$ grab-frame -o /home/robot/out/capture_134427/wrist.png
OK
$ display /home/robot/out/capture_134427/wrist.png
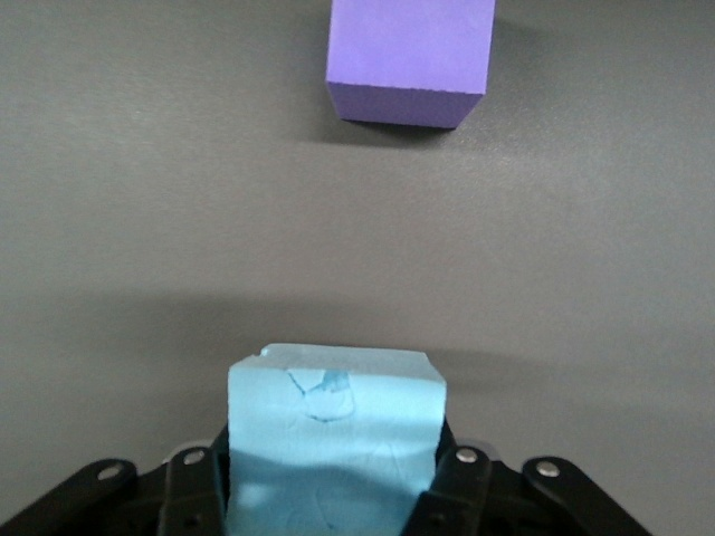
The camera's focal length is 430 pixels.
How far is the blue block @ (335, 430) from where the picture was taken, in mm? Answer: The camera is 116 millimetres from the blue block @ (335, 430).
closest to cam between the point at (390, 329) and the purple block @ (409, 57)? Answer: The purple block @ (409, 57), by the look of it.
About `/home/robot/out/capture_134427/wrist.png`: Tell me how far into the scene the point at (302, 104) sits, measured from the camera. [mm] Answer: About 223 millimetres from the camera.
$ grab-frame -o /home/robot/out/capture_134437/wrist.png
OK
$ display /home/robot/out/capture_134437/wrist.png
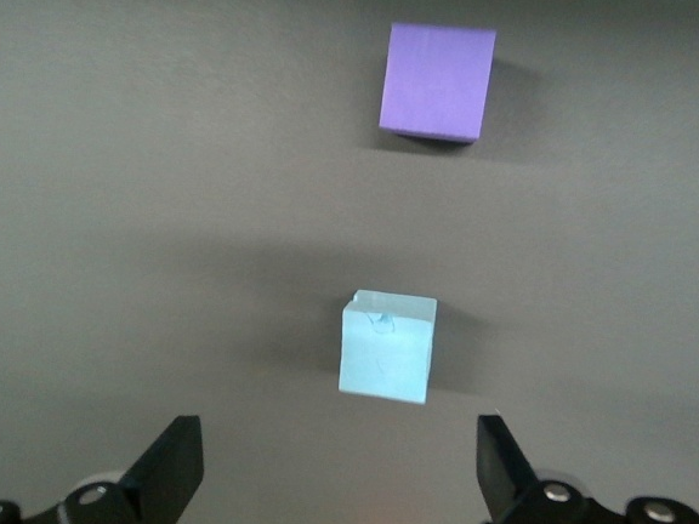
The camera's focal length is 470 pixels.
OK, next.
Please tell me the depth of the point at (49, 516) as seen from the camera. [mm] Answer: Maybe 109 millimetres.
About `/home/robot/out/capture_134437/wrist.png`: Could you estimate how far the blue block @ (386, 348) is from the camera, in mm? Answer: About 316 millimetres from the camera.
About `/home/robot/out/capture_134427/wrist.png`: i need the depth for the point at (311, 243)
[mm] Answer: Depth: 230 millimetres.
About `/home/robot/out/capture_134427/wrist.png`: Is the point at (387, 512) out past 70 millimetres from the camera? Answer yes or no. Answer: yes
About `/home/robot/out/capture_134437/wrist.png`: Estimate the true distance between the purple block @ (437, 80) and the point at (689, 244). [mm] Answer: It comes to 210 millimetres.
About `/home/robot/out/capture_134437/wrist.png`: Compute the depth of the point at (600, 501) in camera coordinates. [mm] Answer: 362 millimetres or so.
